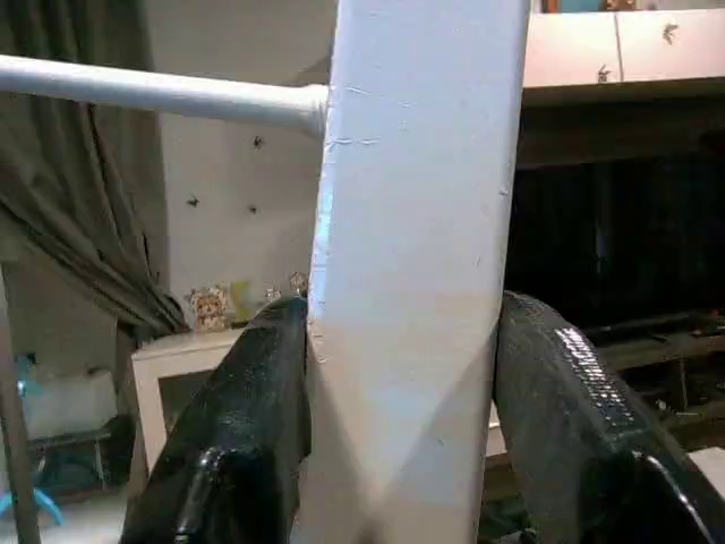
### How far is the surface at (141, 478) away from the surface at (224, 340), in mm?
Approx. 565 mm

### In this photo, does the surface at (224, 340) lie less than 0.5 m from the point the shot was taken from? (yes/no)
No

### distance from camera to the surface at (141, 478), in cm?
Approx. 134.3 cm

